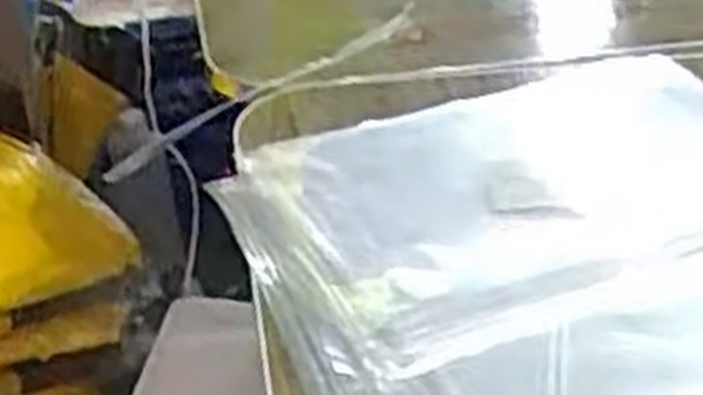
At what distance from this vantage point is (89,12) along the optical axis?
3.462 ft

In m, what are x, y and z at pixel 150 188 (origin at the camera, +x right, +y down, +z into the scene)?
(-0.193, -0.008, 1.227)

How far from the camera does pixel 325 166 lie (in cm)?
77.8

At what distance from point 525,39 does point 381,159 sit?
19.5cm

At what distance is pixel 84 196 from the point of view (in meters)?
1.064

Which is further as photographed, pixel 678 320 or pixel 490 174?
pixel 490 174

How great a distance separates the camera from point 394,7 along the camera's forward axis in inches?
39.93

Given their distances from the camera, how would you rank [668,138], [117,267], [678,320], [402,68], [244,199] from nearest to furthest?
[678,320]
[244,199]
[668,138]
[402,68]
[117,267]

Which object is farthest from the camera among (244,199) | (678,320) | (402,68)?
(402,68)

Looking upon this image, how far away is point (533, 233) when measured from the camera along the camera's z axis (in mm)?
725

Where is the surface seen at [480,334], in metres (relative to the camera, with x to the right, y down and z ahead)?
(0.065, 0.070, 0.664)

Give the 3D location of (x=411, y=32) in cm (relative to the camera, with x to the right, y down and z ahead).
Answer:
(4.4, -12.1, 94.5)

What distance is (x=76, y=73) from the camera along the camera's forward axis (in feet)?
4.207

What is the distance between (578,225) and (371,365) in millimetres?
167

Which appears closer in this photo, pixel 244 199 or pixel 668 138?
pixel 244 199

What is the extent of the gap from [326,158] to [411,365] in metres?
0.191

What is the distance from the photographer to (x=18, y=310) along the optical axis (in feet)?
3.219

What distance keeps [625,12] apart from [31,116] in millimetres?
519

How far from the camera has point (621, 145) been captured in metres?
0.801

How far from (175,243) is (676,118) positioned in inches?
22.56

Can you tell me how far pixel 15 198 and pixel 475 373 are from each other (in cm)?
51.3

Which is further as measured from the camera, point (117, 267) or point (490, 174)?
point (117, 267)

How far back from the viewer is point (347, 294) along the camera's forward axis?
2.295ft
